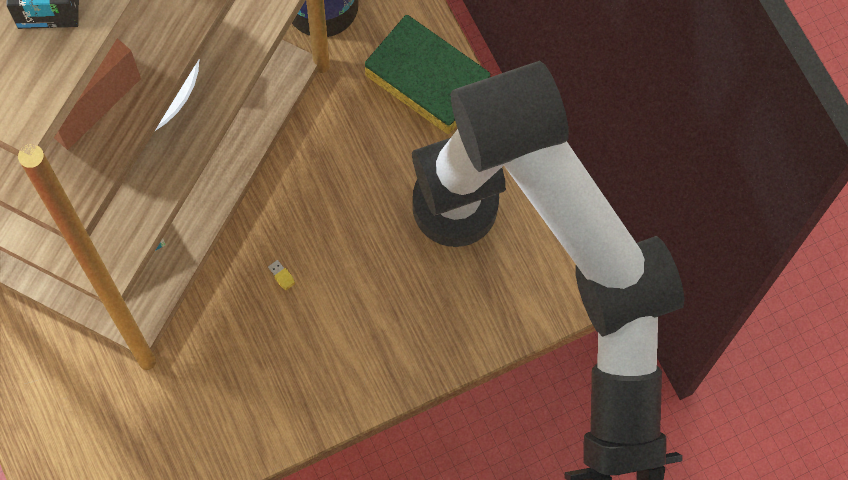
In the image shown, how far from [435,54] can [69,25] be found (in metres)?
0.619

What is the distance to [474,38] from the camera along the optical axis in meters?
2.490

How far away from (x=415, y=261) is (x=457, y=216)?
6.7cm

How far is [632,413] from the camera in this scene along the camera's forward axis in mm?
1385

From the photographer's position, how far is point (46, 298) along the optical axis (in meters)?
1.617

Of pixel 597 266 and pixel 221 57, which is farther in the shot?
pixel 221 57

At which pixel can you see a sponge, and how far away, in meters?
[422, 71], 1.686 meters

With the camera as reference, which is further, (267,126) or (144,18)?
(267,126)

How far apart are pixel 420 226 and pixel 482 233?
6.2 cm

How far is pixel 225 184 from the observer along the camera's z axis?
1657 millimetres

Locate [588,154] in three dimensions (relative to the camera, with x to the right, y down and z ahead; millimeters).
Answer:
(218, -113, 2223)

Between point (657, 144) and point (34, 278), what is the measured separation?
0.731 m

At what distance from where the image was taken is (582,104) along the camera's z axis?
2.149m

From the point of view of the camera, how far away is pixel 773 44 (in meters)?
1.499

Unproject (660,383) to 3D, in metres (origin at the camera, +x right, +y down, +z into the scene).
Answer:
(0.197, 0.120, 1.397)

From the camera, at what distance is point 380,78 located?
5.549 ft

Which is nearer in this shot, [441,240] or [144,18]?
[144,18]

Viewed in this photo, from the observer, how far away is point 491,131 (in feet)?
4.031
